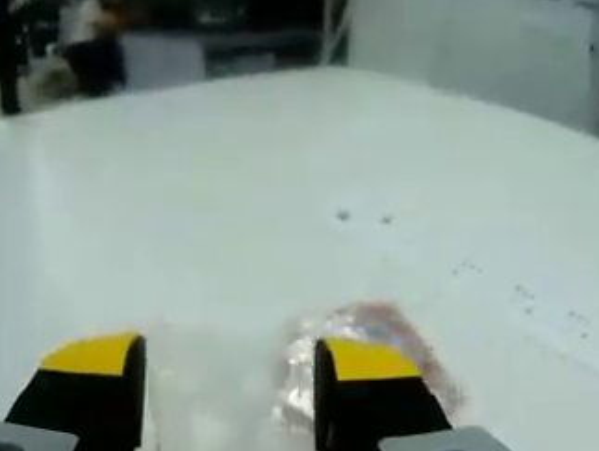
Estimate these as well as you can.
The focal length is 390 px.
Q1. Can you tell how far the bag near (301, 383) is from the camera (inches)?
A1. 6.6 in

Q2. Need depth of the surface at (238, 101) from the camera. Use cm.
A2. 60.0 cm

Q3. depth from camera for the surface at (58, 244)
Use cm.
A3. 23.2 cm

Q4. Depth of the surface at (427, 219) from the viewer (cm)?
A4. 30.9 cm

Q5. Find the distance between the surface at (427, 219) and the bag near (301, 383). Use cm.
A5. 18.8 cm

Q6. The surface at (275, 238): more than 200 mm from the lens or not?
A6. Yes

